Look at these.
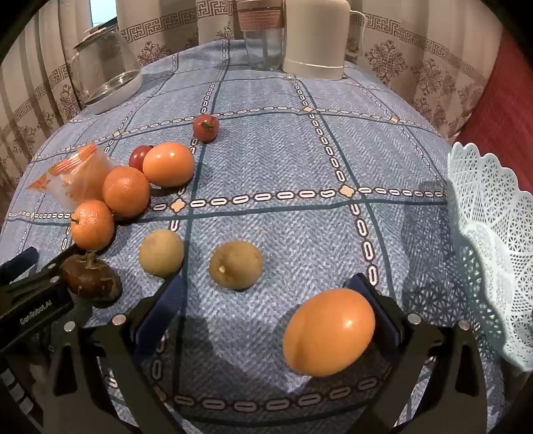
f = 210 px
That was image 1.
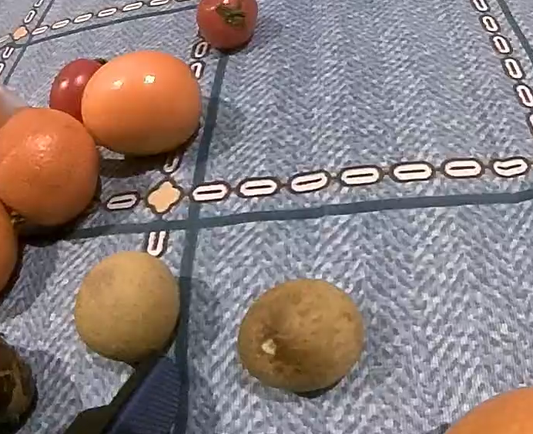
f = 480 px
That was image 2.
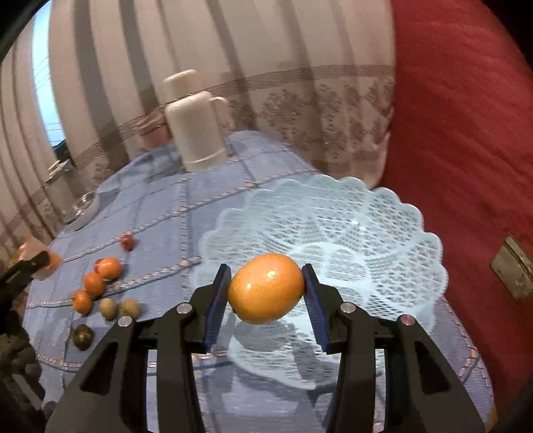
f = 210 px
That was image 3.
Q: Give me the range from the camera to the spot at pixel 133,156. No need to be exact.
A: 546 mm
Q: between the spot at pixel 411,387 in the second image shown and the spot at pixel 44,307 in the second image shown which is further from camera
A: the spot at pixel 44,307 in the second image shown
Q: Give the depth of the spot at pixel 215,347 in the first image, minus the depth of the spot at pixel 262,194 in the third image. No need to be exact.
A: -146 mm
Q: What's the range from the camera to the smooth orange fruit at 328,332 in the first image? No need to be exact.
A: 64 mm
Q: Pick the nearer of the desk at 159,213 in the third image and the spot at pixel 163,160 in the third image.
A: the desk at 159,213 in the third image
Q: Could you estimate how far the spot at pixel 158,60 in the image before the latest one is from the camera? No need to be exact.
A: 147 mm
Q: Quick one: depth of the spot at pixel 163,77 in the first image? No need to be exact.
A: 337 mm
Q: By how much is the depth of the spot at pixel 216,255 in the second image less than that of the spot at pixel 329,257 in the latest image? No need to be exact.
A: 77 mm
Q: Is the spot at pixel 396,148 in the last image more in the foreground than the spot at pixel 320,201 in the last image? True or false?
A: false
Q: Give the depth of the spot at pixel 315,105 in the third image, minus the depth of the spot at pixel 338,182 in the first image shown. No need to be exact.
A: 528 mm
